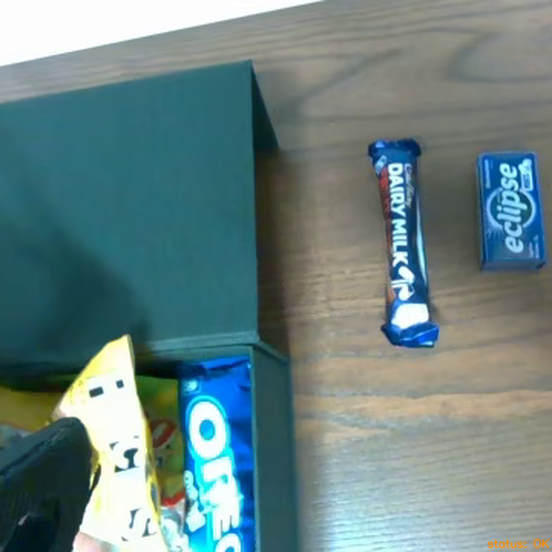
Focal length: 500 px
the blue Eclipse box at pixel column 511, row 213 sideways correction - 11.8 centimeters to the right
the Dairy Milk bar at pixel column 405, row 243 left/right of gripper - Right
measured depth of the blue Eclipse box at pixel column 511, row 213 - 32.0 centimeters
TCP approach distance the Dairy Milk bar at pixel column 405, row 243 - 22.5 centimeters
